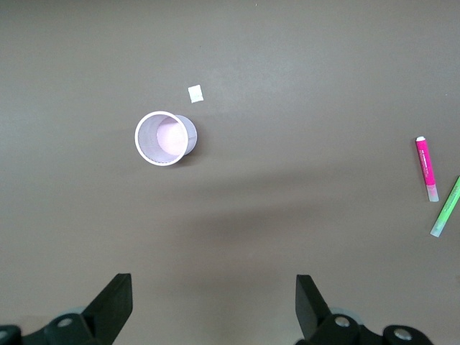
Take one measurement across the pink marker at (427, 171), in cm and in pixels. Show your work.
Real span ≈ 13.4 cm
Opposite edges: (419, 136), (434, 201)
Apparent span = sqrt((434 - 419)^2 + (201 - 136)^2) = 67 px
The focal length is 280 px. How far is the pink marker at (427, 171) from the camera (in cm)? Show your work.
Depth = focal length * real span / apparent span = 280 * 13.4 / 67 = 56.0 cm
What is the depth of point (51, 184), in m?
0.596
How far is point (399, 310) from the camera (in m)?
0.599
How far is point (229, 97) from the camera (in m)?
0.538
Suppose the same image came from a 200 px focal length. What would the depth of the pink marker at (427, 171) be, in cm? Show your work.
Depth = focal length * real span / apparent span = 200 * 13.4 / 67 = 40.0 cm
